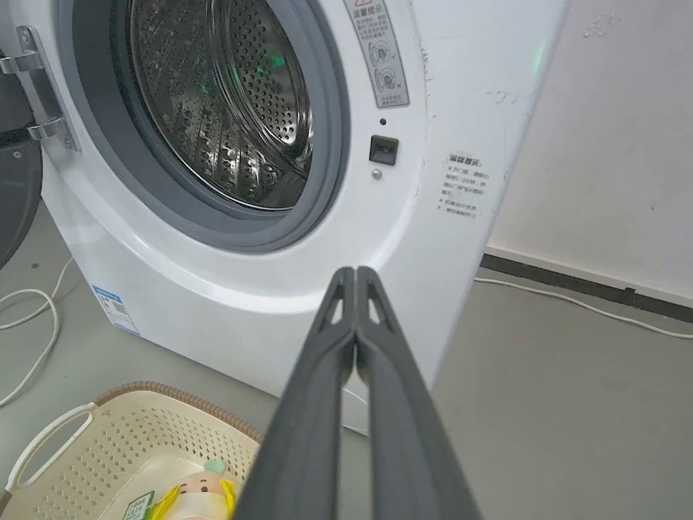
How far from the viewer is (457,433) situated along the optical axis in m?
0.589

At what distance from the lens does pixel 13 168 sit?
39.7 centimetres

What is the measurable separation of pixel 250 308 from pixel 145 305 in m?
0.243

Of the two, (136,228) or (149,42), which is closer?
(149,42)

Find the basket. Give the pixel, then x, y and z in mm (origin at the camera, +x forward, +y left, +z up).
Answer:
[175,396], at (455, 224, -178)

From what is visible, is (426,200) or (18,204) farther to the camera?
(18,204)

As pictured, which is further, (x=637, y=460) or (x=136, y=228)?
(x=637, y=460)

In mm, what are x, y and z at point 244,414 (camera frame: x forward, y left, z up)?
(593, 173, -260)

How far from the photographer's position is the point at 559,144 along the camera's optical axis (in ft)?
2.253

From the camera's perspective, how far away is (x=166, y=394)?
0.461 meters

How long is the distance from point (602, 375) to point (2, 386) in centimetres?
113.4

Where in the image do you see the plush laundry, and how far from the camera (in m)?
[200, 495], 0.445 m

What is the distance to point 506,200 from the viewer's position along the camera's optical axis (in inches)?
31.28

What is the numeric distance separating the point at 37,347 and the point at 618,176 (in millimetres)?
1199

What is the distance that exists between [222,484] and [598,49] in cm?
89.1

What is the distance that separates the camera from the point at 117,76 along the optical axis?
422 millimetres

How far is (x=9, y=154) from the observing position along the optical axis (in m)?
0.386

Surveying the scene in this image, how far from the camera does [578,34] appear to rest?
1.888 feet

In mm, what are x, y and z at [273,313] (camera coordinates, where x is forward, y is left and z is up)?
(443, 92, -67)
